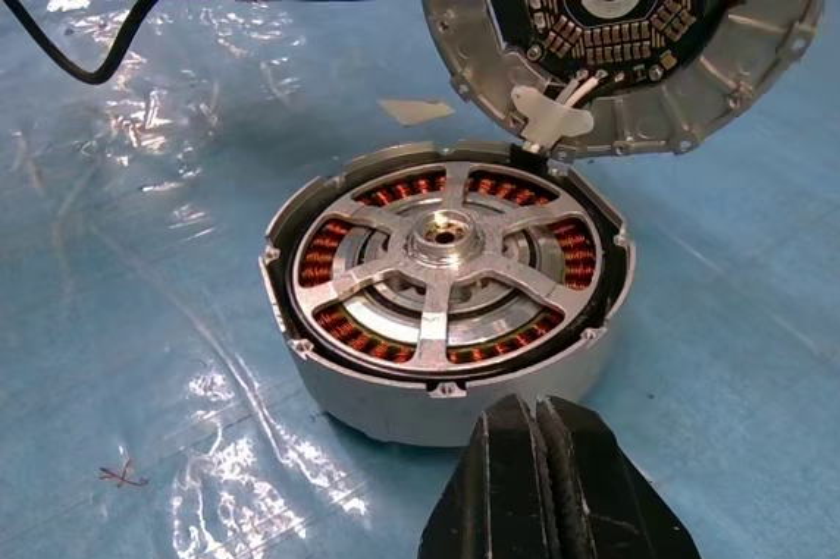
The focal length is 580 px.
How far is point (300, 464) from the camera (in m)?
0.146
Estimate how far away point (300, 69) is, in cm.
27.8
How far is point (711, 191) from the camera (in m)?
0.208
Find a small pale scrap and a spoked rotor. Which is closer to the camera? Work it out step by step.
Small pale scrap: at (417, 110), depth ≈ 25.0 cm
Spoked rotor: at (445, 234), depth ≈ 15.3 cm
Compare the depths: 15.3 < 25.0
Closer to the camera: spoked rotor
